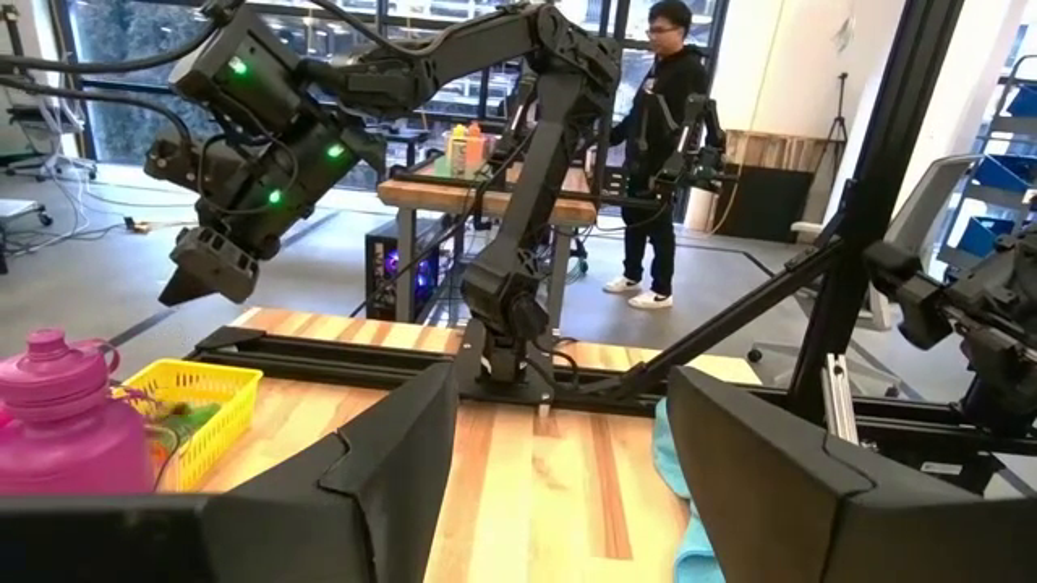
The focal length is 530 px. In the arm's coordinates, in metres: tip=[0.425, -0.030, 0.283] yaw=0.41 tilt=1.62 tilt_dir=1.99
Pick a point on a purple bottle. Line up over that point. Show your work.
Purple bottle: pixel (73, 442)
Spot straight below the gripper: below the picture
Error right in the picture ≈ -0.257 m
Error up in the picture ≈ 0.157 m
Picture right, in the arm's axes = (cos(yaw), sin(yaw)) = (cos(0.41), sin(0.41)) = (0.917, 0.399)
Picture up, in the arm's axes = (-sin(yaw), cos(yaw)) = (-0.399, 0.917)
Move = error right × picture right + error up × picture up = -0.257 × (0.917, 0.399) + 0.157 × (-0.399, 0.917) = (-0.298, 0.041) m
New position = tip + move = (0.425, -0.030) + (-0.298, 0.041) = (0.127, 0.011) m
Length of the move = √((-0.298)² + 0.041²) = 0.301 m
Lined up already (within 0.02 m)? 0.301 ≥ 0.02, so no
